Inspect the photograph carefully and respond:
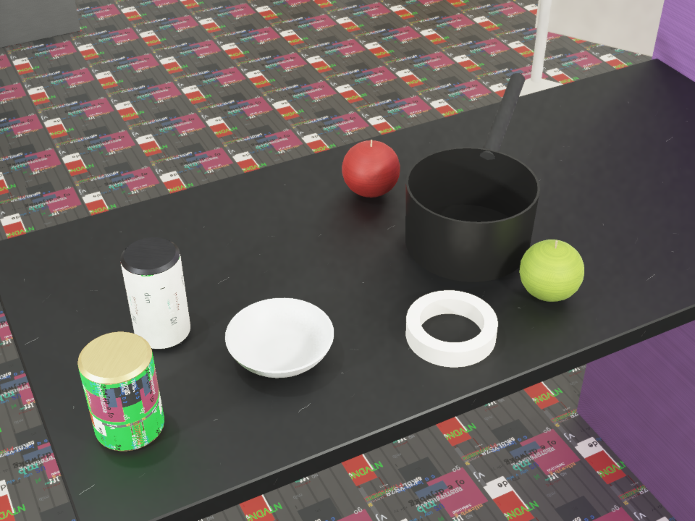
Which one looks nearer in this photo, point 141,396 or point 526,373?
point 141,396

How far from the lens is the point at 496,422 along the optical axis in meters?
2.272

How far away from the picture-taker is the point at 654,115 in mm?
1558

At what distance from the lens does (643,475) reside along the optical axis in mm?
2123

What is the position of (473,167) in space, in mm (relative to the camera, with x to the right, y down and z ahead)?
(170, -126, 1328)

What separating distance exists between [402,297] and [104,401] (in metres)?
0.404

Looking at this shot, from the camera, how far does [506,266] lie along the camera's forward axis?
1242 mm

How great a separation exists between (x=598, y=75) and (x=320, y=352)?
0.819 meters

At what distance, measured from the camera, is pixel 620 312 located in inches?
47.20

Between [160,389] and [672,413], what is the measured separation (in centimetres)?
123.1

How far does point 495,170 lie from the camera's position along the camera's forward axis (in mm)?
1320

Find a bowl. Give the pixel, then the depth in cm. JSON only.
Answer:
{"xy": [279, 337], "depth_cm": 116.1}

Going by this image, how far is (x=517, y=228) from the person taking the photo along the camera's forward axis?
1208mm

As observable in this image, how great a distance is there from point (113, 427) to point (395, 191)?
569mm

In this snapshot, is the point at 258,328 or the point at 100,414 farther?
the point at 258,328

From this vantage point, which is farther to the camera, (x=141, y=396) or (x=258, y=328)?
(x=258, y=328)

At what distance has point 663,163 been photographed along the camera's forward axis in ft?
4.760

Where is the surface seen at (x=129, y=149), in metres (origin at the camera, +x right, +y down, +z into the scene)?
(-0.709, -0.361, 3.181)
